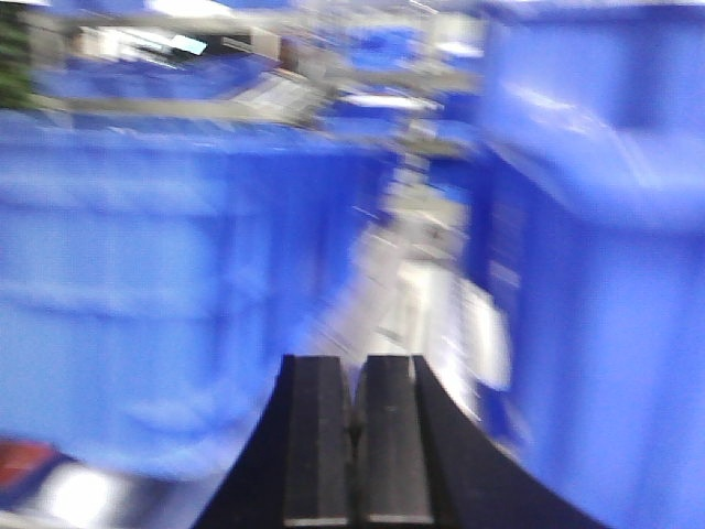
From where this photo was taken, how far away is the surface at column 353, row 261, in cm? 58.6 cm
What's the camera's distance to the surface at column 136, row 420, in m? 0.258 m
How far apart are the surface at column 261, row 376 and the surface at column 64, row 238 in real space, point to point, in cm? 13.3 cm
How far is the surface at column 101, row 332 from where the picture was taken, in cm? 25.3 cm
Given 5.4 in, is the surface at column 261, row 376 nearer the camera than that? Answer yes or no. no
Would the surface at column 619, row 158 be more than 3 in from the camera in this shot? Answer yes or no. yes
